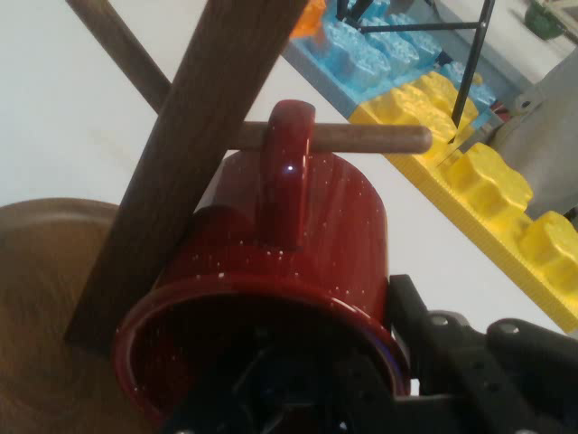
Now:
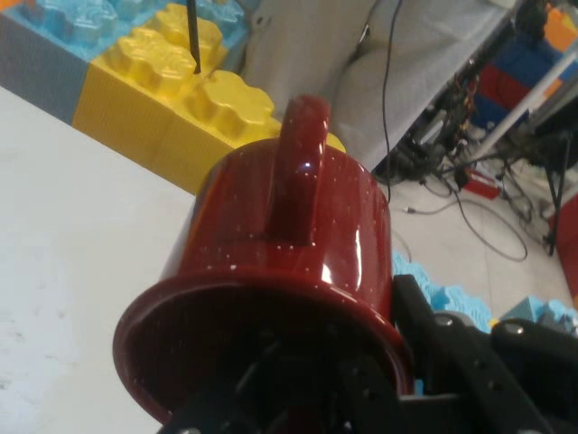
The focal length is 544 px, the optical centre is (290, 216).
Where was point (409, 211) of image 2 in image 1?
out of view
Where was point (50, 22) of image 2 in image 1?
[331, 58]
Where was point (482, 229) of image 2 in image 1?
out of view
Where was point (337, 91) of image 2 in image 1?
out of view
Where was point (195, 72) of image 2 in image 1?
[450, 141]
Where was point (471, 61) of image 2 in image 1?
out of view
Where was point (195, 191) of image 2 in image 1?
hidden
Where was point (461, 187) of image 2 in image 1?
out of view
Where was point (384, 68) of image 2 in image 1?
out of view
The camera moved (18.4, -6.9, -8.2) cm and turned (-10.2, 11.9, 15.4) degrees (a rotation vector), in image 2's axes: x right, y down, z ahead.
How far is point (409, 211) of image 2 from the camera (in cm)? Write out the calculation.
Match in image 1: out of view, so can't triangulate
Estimated depth ~ 207.3 cm
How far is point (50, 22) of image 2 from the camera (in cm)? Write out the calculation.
Match in image 1: (331, 58)
Lens distortion: small
Without the rotation = (331, 58) rotated by (10.2, -11.9, -15.4) degrees = (156, -46)
Shift in x = 156 - 50 = 106 px
Pixels from centre = 156 - 290 = -134 px
Depth = (focal length * move right - pixels from centre * move ahead) / shift = (544 * 18.4 - (-134) * (-8.2)) / 106 = (10009.6 - 1098.8) / 106 = 8910.8 / 106 = 84.1 cm
